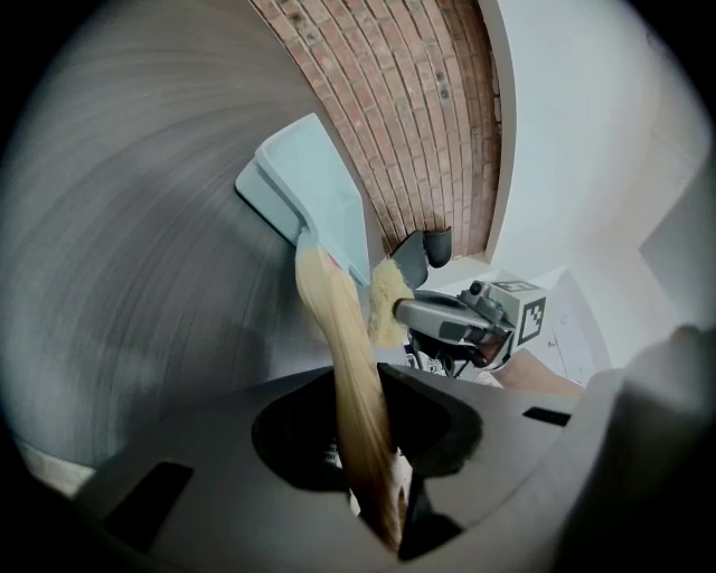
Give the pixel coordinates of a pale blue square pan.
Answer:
(318, 189)

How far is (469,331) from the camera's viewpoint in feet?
0.516

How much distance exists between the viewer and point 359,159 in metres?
0.599

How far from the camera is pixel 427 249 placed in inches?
39.81

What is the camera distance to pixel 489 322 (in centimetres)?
14.8

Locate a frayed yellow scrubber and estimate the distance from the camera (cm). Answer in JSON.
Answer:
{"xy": [385, 297], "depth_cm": 16.5}

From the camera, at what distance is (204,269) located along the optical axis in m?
0.061

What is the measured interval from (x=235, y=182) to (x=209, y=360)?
0.105 metres

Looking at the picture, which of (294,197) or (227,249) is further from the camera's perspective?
(294,197)

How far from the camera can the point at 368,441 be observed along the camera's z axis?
0.201 feet

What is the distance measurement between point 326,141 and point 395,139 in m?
0.533

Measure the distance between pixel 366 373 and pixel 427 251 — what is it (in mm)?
1069

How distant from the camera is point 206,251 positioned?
63mm

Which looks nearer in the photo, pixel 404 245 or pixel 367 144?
pixel 367 144

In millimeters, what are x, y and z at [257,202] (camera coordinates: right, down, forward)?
(-78, -62, 109)

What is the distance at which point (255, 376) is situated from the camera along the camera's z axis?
0.072 metres

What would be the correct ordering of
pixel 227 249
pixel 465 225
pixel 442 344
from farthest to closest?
pixel 465 225 → pixel 442 344 → pixel 227 249

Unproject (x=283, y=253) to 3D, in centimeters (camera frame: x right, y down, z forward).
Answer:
(-6.3, -2.5, 13.0)

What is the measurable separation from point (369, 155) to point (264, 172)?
26.51 inches
